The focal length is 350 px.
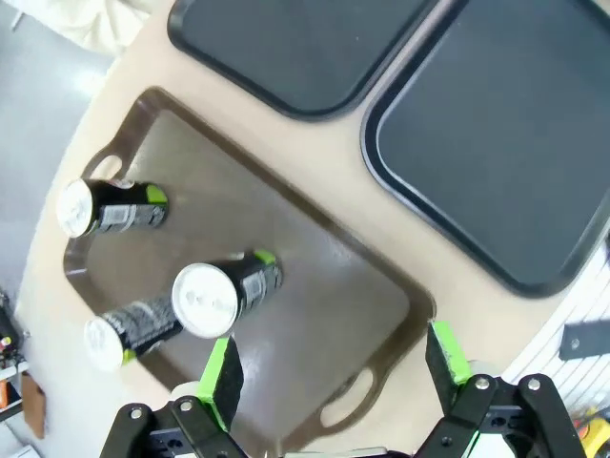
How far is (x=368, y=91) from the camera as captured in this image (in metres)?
0.305

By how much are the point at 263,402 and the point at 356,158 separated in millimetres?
285

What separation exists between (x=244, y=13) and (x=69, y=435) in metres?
0.781

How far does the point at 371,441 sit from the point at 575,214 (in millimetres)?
328

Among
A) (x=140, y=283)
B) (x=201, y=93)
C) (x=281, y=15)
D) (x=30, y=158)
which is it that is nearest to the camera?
(x=281, y=15)

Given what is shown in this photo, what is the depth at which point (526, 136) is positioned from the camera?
0.274m

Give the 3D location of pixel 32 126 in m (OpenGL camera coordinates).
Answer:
(-1.277, 0.504, -1.203)

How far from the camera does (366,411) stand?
306mm

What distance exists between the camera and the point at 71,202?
255 millimetres

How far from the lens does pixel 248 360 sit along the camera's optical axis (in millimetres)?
362

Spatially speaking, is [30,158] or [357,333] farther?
[30,158]

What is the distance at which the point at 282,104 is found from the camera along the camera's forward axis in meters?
0.324

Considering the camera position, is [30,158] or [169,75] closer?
[169,75]

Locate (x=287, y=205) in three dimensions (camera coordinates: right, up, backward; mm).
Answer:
(-17, 27, -333)

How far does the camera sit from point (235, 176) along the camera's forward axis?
342 millimetres

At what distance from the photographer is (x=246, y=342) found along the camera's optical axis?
359 millimetres

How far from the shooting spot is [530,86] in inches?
10.50

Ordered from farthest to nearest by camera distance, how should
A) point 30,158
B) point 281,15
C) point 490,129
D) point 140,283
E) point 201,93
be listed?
point 30,158 > point 140,283 > point 201,93 > point 281,15 > point 490,129

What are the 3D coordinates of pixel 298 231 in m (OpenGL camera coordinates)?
(-0.006, 0.002, -0.334)

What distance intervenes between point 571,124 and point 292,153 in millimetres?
290

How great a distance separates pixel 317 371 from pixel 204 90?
1.069ft

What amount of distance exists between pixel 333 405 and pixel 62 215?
1.095 feet
